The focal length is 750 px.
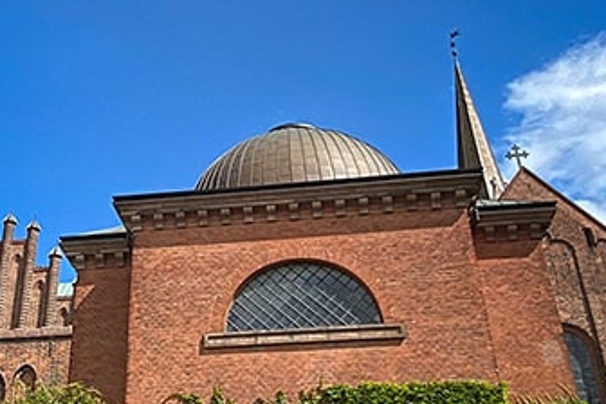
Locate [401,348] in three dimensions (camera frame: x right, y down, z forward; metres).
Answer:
(1.95, 2.98, 15.41)

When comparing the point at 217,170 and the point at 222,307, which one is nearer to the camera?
the point at 222,307

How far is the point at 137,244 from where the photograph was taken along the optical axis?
16.9 meters

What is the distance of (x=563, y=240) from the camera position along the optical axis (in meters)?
27.1

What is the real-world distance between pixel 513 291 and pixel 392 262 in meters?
2.75

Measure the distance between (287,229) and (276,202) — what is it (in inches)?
25.6

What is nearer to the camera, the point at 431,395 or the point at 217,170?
the point at 431,395

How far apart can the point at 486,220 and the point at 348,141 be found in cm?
473

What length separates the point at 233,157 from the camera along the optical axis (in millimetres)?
20325

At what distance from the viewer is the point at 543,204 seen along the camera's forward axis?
17.3m

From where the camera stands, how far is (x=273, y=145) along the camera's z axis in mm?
19961

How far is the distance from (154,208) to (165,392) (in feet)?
13.7

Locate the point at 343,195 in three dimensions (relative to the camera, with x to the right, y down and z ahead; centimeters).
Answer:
(86, -13, 1675)

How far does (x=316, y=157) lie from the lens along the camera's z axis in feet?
62.9

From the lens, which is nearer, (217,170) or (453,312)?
(453,312)

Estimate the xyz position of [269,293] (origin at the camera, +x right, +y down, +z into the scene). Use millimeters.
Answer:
(-748, 2002, 16396)

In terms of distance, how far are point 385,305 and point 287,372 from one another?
246 cm

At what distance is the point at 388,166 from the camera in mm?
20335

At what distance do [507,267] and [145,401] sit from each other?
8.39m

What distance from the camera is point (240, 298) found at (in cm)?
1633

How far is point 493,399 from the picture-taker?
14616mm
